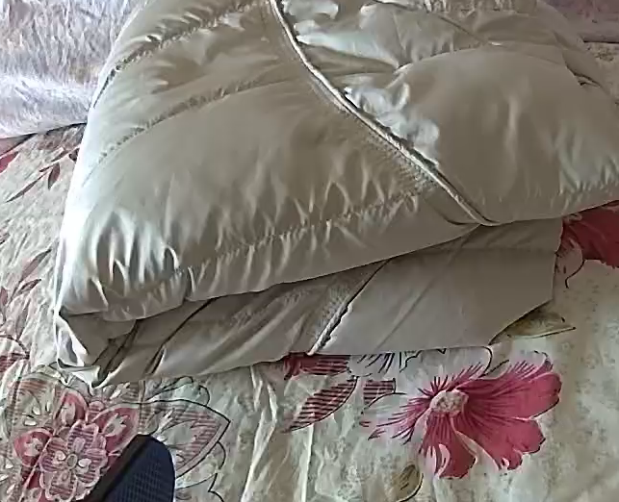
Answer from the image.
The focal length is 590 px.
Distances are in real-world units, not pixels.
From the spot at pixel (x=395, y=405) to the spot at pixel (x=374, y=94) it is 0.134 metres.
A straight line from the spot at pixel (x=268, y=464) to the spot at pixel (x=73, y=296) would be 0.114 metres long.
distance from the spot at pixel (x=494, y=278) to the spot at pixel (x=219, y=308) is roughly 0.124 metres
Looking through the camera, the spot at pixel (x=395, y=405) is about 0.251 metres away.
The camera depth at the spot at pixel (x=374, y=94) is 0.241 metres.
